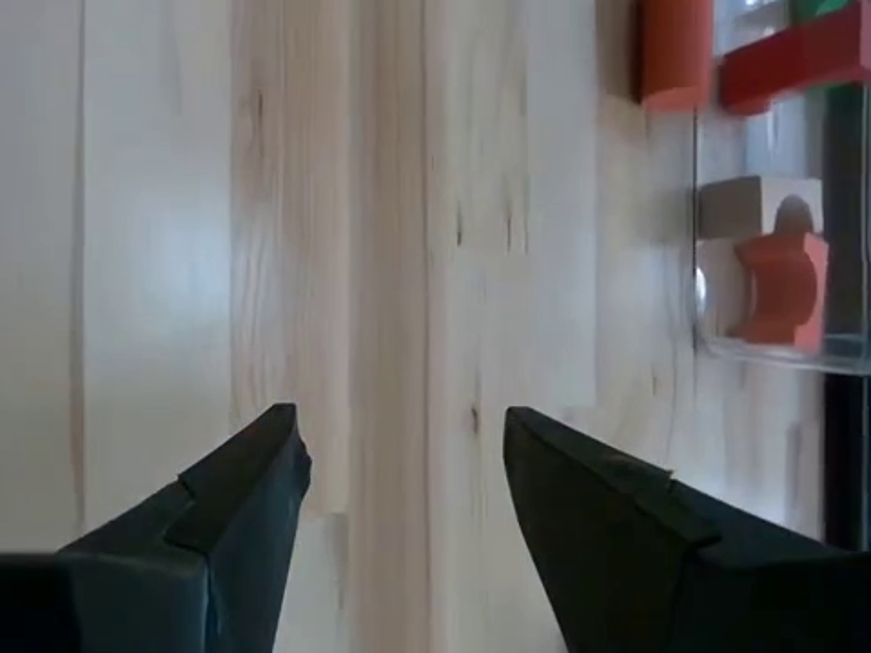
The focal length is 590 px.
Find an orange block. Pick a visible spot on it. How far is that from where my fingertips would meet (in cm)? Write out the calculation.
Where the fingertips would meet: at (411, 431), depth ≈ 10.9 cm
Orange block: at (782, 256), depth ≈ 31.6 cm
Ahead = object depth − fingertip depth = 31.6 − 10.9 = 20.7 cm
Right of the fingertips ≈ 22.1 cm
Down from the fingertips ≈ -5.9 cm
Straight-line distance = √(ahead² + right² + down²) = √(20.7² + 22.1² + (-5.9)²) = 30.8 cm
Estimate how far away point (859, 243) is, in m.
0.382
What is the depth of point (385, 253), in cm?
21.8
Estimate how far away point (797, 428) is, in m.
0.374
